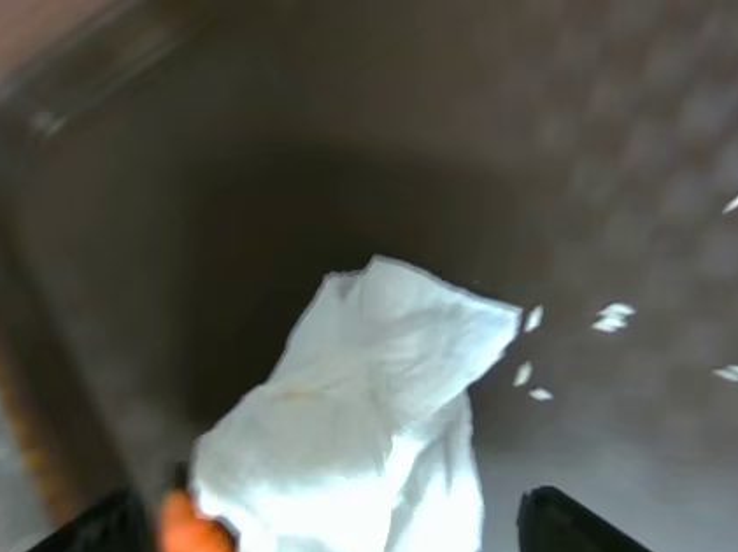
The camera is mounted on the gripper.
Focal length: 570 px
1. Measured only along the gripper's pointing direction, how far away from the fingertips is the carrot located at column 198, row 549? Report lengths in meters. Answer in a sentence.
The approach depth from the fingertips to the carrot located at column 198, row 549 is about 0.041 meters.
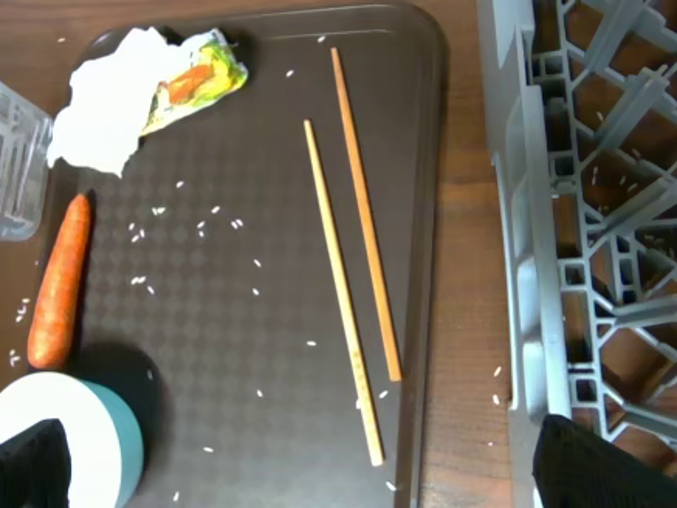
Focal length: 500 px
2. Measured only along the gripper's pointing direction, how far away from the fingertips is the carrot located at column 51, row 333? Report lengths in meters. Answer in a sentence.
The approach depth from the fingertips to the carrot located at column 51, row 333 is about 0.245 meters.
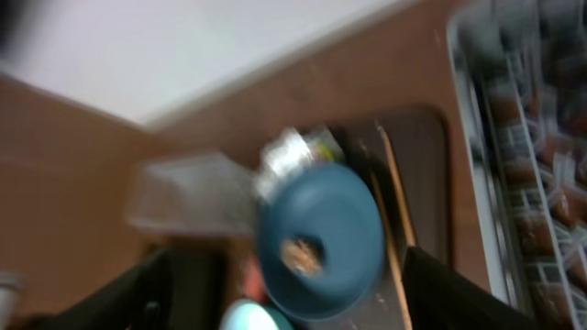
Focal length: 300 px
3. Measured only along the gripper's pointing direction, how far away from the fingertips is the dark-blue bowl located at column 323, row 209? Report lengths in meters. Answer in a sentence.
The approach depth from the fingertips to the dark-blue bowl located at column 323, row 209 is about 0.300 meters.
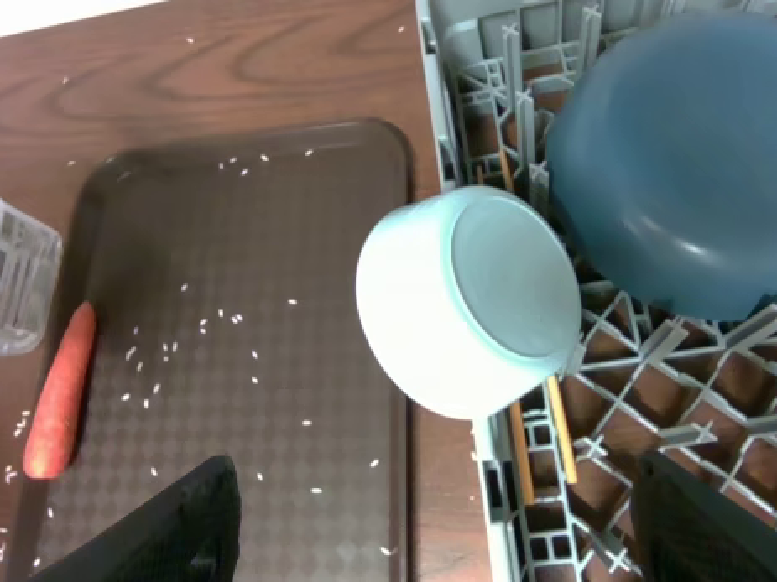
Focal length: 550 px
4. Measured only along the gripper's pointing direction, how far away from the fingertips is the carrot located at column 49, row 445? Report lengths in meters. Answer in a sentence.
The approach depth from the fingertips to the carrot located at column 49, row 445 is about 0.244 meters.
